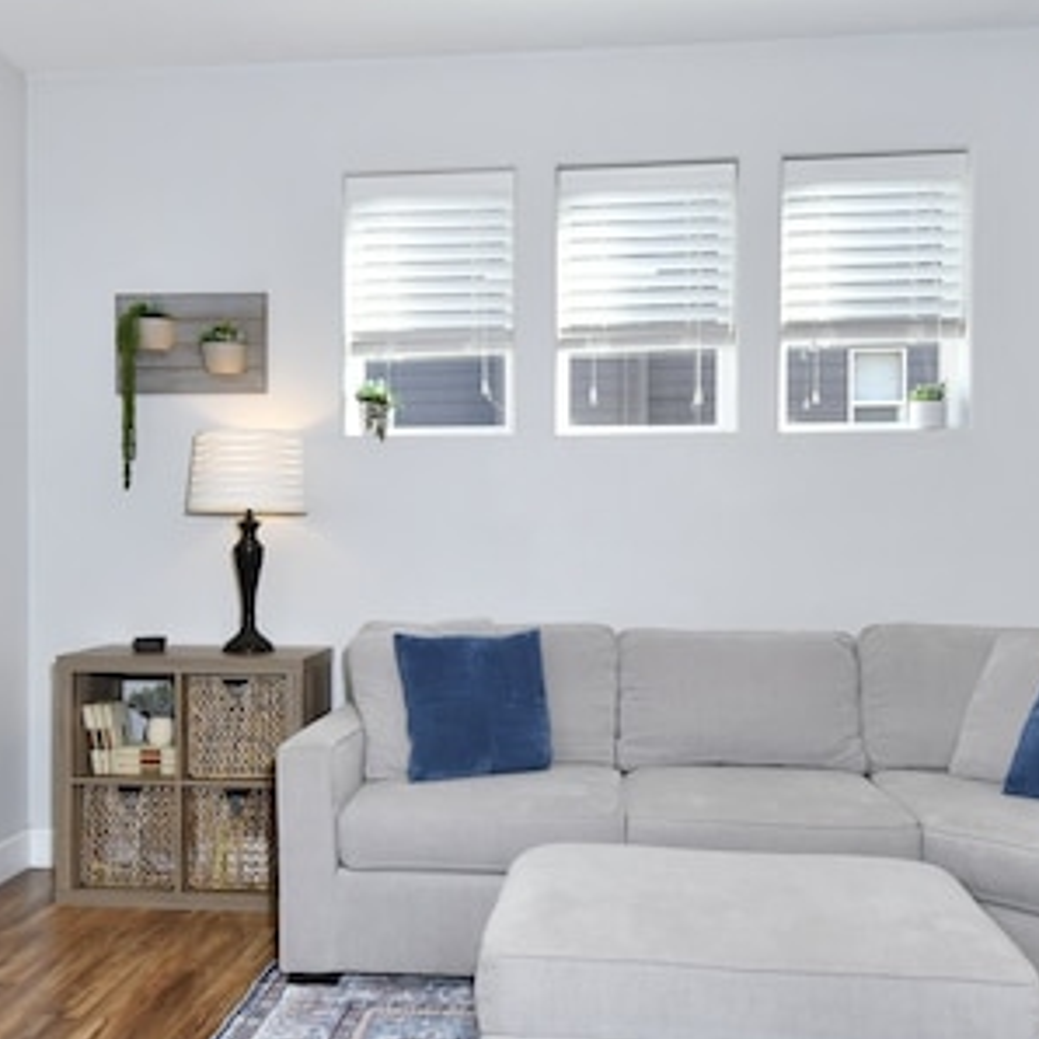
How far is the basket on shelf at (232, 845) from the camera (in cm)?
363.5
